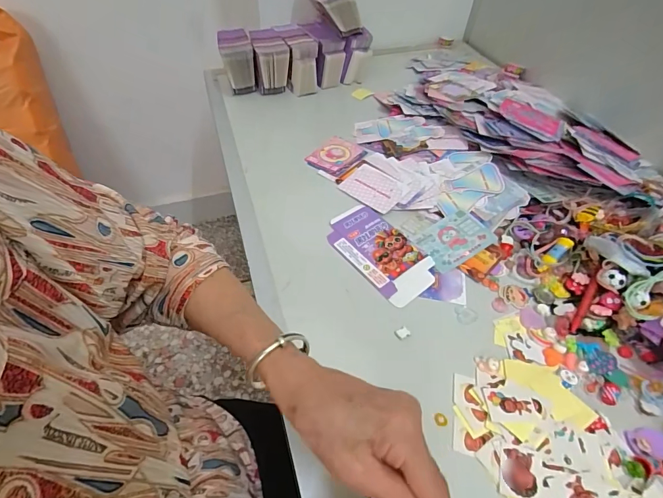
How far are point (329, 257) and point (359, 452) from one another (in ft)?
0.87

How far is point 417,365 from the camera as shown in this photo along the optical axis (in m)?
0.39

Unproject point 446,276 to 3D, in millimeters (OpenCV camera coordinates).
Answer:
(138, 32, 467)

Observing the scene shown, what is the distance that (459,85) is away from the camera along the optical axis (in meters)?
0.73

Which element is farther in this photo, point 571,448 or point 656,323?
point 656,323

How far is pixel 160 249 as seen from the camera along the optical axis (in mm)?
304

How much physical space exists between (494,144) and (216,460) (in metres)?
0.54

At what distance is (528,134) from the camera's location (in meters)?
0.57

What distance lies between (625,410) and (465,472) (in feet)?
0.56

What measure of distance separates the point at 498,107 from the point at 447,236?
27.0 cm

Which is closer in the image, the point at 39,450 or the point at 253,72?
the point at 39,450

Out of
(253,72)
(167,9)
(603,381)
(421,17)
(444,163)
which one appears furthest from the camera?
(421,17)

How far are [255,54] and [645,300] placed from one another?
670 mm

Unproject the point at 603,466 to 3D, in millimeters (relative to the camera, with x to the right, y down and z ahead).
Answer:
(227, 181, 341)

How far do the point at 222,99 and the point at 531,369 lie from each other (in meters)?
0.66

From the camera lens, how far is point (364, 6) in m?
1.10

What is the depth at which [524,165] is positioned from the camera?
530 millimetres

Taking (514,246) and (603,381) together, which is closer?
(603,381)

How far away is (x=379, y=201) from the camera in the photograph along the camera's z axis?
540 mm

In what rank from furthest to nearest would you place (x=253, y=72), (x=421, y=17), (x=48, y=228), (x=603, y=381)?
(x=421, y=17), (x=253, y=72), (x=603, y=381), (x=48, y=228)

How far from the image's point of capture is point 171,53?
1108 mm

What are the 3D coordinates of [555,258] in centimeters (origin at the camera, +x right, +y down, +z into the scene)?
(25.8, 1.0, 45.6)

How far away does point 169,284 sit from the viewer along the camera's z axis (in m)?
0.32
